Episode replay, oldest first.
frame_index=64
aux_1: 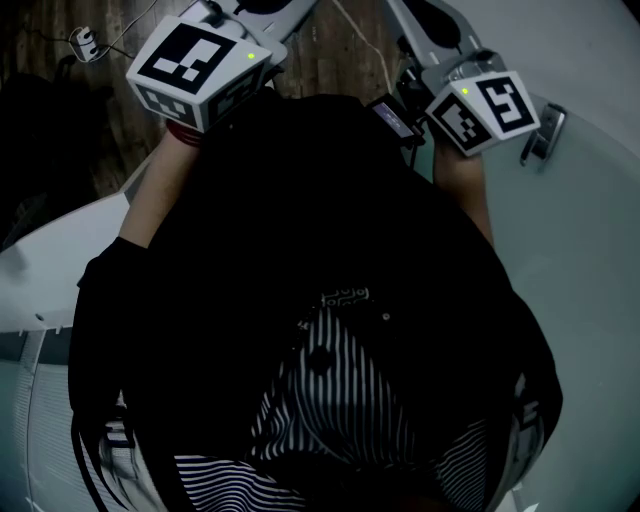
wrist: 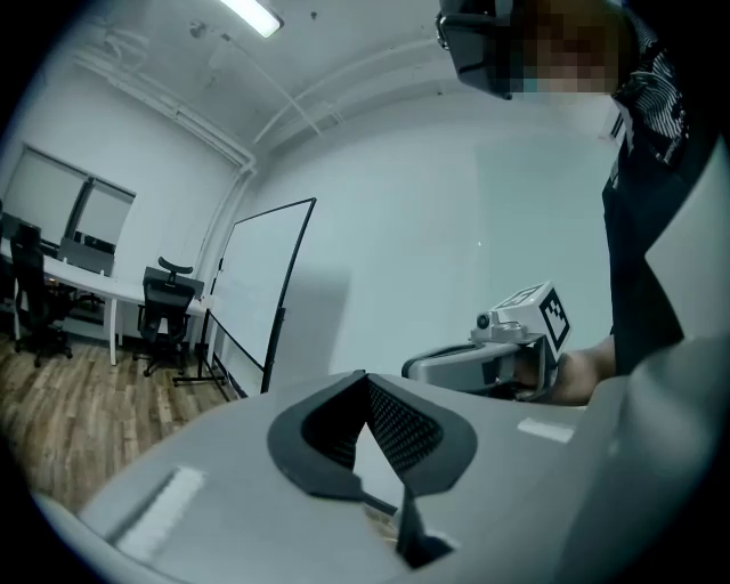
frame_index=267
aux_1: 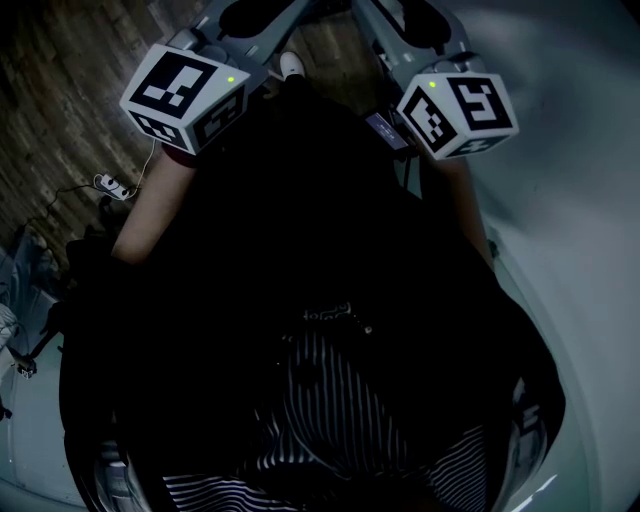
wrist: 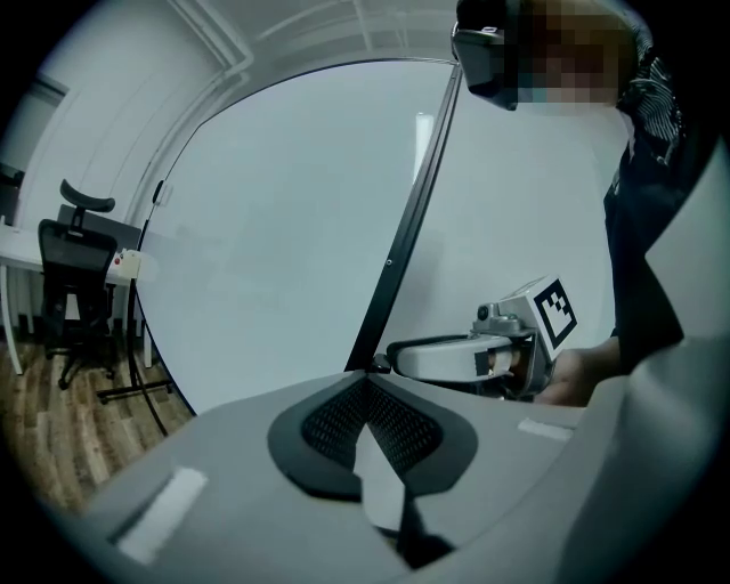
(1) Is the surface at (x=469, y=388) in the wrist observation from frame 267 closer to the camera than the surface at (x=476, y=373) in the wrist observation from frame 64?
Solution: no
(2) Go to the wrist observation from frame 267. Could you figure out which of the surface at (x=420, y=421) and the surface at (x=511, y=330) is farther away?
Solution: surface at (x=511, y=330)
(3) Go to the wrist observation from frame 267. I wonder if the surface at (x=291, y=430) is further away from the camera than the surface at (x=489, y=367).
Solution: no
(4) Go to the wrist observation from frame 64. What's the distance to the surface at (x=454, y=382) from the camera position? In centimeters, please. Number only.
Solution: 11.8
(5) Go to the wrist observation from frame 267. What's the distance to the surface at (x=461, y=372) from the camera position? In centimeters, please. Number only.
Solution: 13.6
